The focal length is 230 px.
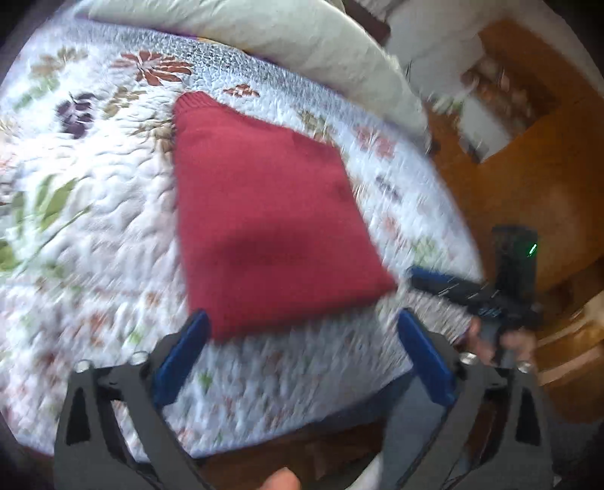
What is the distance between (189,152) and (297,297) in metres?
0.191

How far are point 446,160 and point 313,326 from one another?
2117mm

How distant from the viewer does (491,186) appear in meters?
1.374

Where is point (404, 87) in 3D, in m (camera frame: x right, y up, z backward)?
(0.443, 0.715, -0.776)

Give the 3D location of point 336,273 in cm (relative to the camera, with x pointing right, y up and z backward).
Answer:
(3.4, -2.5, -24.1)

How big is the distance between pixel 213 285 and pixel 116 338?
0.101 meters

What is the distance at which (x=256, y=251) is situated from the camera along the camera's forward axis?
19.3 centimetres

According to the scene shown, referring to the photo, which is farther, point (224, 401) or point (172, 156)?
point (172, 156)

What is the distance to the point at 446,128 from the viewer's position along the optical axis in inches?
66.12

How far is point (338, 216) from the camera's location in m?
0.278

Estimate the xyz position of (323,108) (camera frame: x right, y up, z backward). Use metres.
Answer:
(0.058, 0.415, -0.598)

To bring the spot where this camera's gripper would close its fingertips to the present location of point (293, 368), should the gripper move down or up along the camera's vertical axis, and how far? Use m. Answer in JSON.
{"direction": "down", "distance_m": 0.094}

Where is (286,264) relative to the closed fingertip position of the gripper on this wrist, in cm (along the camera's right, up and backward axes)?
(-1.5, 2.1, -7.7)

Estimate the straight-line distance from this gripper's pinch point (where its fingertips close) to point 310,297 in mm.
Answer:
83

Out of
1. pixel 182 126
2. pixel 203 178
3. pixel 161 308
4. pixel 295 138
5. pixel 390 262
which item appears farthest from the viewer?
pixel 390 262

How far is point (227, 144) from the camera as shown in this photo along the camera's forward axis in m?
0.234

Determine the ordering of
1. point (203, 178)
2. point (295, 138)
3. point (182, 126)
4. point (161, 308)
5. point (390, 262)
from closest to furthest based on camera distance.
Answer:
1. point (161, 308)
2. point (203, 178)
3. point (182, 126)
4. point (295, 138)
5. point (390, 262)

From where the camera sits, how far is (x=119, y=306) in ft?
0.467

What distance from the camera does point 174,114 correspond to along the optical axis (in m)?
0.247

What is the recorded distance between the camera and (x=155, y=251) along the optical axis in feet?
0.572

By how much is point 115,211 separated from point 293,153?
0.752ft

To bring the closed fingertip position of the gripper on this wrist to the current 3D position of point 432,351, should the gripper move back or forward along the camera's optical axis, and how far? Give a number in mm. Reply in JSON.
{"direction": "back", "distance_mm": 48}

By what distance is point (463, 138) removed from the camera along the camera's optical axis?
1561mm

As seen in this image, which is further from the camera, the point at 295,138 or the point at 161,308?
the point at 295,138

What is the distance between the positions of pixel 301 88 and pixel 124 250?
0.673m

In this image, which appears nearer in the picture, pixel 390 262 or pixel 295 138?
pixel 295 138

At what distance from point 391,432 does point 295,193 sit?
445mm
